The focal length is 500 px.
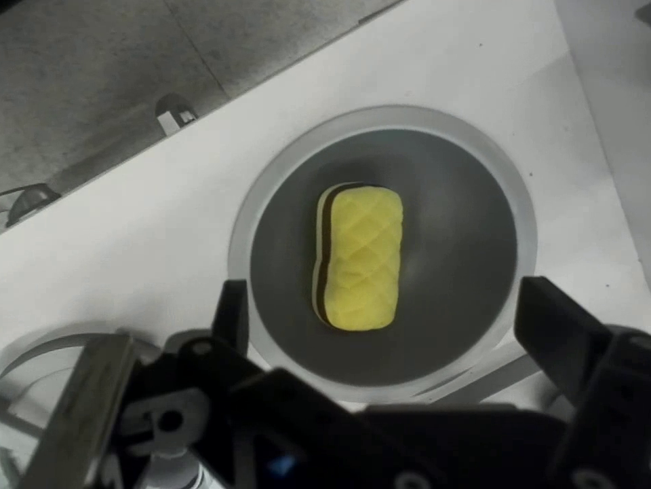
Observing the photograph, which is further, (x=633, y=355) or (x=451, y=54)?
(x=451, y=54)

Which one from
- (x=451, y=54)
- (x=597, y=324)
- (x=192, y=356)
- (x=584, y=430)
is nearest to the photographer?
(x=584, y=430)

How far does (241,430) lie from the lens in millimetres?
94

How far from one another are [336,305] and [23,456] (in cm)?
20.3

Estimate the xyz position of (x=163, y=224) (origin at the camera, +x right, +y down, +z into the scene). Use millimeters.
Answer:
(-84, -10, 252)

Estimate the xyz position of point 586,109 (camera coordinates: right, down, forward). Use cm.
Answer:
(12.8, -6.6, 25.3)

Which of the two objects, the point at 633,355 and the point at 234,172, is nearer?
the point at 633,355

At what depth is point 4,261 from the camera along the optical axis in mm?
249

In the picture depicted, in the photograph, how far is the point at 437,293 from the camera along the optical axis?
0.284m

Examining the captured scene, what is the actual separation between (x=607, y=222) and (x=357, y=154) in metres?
0.136

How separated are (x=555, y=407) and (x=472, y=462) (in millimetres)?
242

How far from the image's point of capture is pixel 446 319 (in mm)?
281

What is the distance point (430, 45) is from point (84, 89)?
58.5 centimetres

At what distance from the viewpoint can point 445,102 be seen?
250mm

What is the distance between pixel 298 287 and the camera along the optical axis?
280 millimetres

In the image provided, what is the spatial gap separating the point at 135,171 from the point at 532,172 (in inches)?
7.94

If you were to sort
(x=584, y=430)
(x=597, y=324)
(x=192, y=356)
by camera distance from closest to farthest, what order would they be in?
(x=584, y=430) → (x=192, y=356) → (x=597, y=324)

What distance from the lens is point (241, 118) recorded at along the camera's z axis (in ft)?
0.798

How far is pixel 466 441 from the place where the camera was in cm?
8.9

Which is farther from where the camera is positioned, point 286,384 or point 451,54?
point 451,54

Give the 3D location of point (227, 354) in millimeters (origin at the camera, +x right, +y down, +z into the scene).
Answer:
(-22, 25, 111)

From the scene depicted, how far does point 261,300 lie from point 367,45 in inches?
5.55

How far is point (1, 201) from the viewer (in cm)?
37.0
